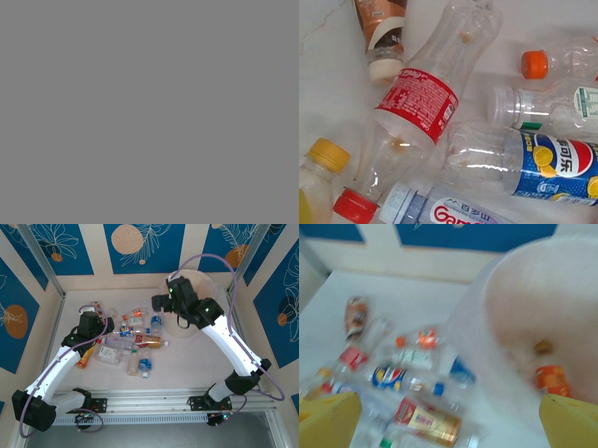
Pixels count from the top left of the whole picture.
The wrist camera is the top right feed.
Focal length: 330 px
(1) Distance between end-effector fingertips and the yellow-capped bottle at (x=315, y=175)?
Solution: 8 inches
